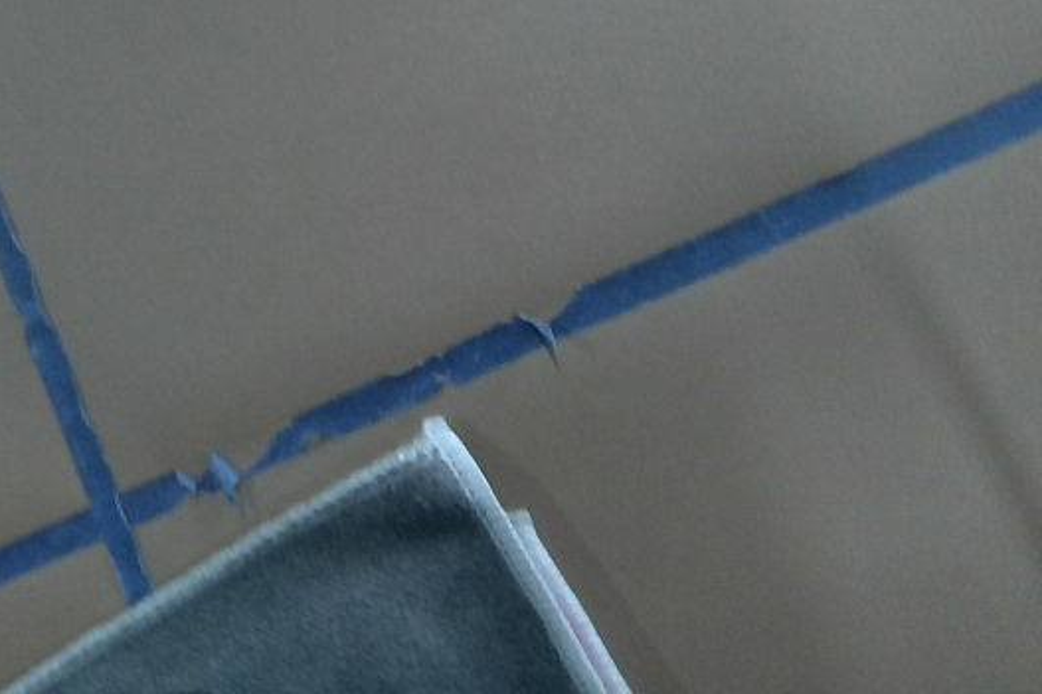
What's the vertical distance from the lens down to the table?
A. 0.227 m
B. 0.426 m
A
